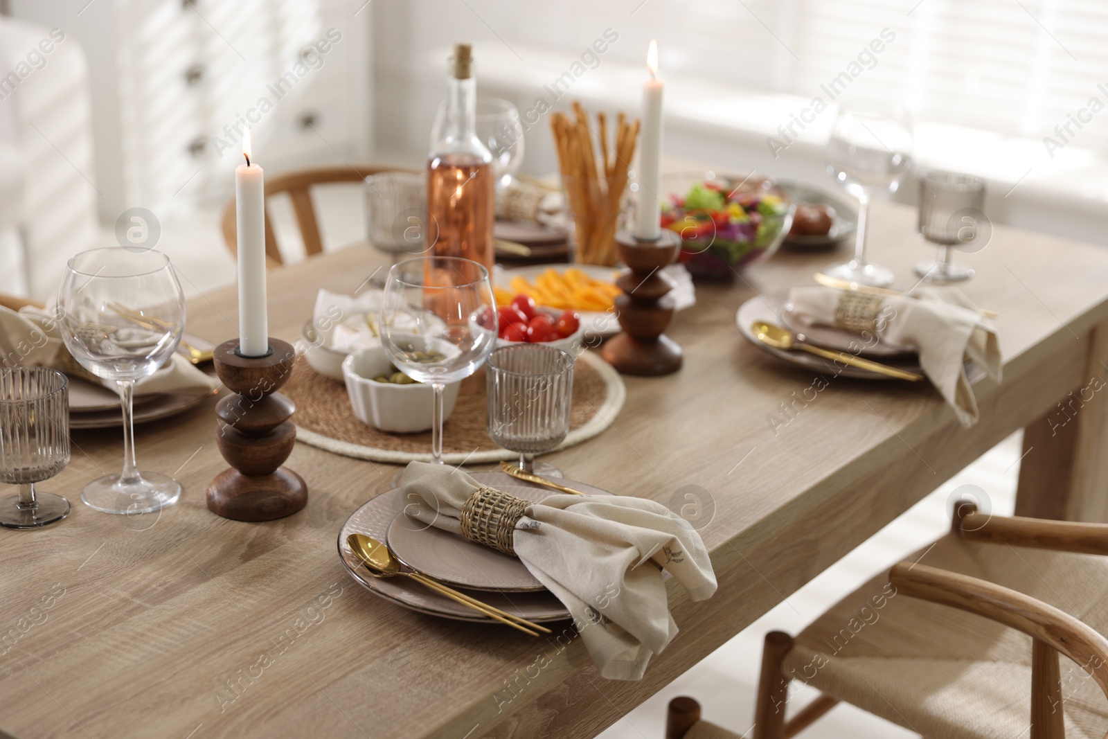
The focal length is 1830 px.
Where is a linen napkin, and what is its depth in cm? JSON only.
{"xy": [590, 559], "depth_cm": 147.1}
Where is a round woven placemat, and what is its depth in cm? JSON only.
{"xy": [461, 424], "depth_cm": 182.1}
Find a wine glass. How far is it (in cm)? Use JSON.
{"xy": [124, 351], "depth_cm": 159.2}
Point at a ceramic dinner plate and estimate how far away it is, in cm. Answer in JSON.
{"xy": [424, 596], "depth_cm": 148.0}
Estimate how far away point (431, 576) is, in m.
1.486
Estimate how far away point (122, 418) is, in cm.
172.0
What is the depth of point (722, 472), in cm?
173.2
